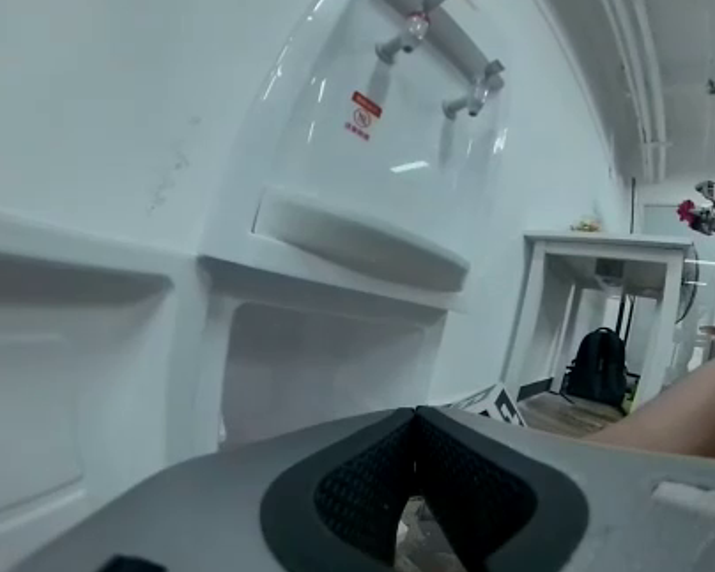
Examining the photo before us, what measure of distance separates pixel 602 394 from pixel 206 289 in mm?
2091

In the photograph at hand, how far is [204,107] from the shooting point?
371mm

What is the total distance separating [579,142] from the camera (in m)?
1.272

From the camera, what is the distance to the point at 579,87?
1.241 meters

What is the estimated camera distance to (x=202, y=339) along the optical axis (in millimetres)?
193

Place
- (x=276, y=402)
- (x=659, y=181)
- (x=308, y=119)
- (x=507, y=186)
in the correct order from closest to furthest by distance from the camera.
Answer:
(x=308, y=119), (x=276, y=402), (x=507, y=186), (x=659, y=181)

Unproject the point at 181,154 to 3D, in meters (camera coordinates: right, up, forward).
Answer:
(-0.285, 0.197, 0.373)

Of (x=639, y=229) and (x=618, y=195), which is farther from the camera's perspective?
(x=639, y=229)

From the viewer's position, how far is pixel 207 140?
0.387m

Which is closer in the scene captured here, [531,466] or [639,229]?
[531,466]

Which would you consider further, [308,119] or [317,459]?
[308,119]

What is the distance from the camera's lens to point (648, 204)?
2.353 metres

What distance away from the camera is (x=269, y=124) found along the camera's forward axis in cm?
17.5

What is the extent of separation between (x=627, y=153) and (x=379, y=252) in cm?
430.0

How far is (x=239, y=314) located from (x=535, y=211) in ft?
3.963

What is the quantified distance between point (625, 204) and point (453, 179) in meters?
4.429

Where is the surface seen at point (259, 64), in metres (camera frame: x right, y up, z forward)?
(-0.195, 0.386, 0.392)

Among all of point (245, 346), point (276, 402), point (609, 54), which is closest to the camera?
point (245, 346)

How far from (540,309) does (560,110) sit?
1168mm

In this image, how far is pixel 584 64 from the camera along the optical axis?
128.0cm

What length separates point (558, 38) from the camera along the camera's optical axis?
1.011 meters

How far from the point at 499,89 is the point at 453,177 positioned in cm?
17.8

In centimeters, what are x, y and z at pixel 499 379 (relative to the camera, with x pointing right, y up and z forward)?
(59.9, -42.1, 101.7)
